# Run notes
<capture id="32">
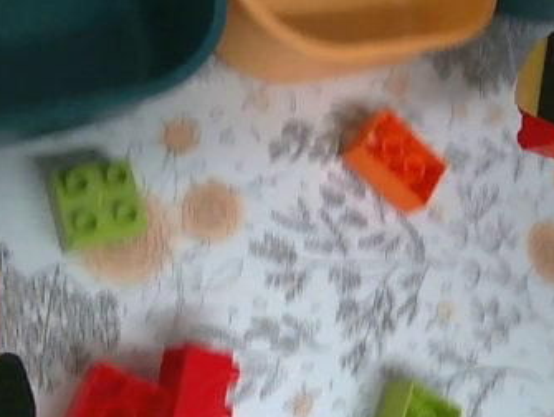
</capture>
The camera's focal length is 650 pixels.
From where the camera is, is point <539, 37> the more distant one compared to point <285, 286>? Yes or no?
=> yes
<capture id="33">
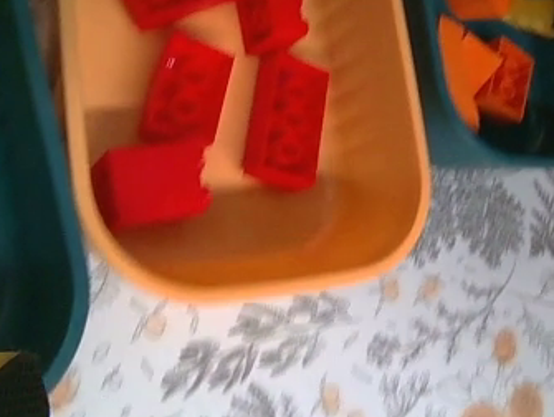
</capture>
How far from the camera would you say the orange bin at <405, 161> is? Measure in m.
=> 0.309 m or so.
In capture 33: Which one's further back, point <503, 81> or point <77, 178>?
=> That's point <503, 81>.
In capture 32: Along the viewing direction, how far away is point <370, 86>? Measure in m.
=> Approximately 0.362 m.
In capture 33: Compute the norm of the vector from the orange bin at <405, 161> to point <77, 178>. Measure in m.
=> Approximately 0.156 m.
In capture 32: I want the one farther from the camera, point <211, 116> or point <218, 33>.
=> It would be point <211, 116>.
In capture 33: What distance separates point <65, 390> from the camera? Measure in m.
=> 0.279 m or so.
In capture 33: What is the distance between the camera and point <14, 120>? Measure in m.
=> Its depth is about 0.246 m.
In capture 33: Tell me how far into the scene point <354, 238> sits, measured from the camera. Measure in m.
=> Roughly 0.324 m.
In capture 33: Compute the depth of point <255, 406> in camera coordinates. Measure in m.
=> Maybe 0.317 m.
